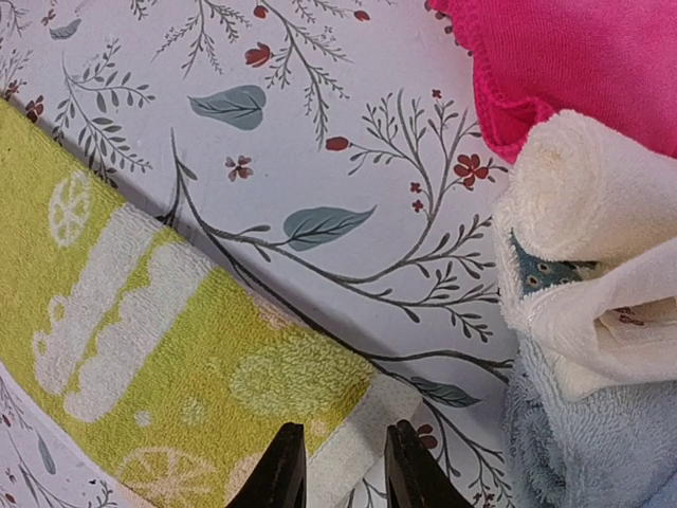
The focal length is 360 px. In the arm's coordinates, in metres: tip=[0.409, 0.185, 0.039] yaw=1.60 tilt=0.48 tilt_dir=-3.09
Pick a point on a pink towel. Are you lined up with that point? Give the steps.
Pink towel: pixel (598, 58)
Going straight down, the gripper lands at: (345, 403)
Gap right in the image ≈ 0.088 m
Gap up in the image ≈ 0.115 m
Image right, in the arm's axes = (cos(yaw), sin(yaw)) = (cos(1.60), sin(1.60)) = (-0.029, 1.000)
Image up, in the arm's axes = (-sin(yaw), cos(yaw)) = (-1.000, -0.029)
Move = gap right × image right + gap up × image up = 0.088 × (-0.029, 1.000) + 0.115 × (-1.000, -0.029) = (-0.118, 0.085) m
Goal = tip + move = (0.409, 0.185) + (-0.118, 0.085) = (0.291, 0.270) m
Length of the move = √((-0.118)² + 0.085²) = 0.145 m
Lined up (within 0.02 m)? 0.145 ≥ 0.02, so no
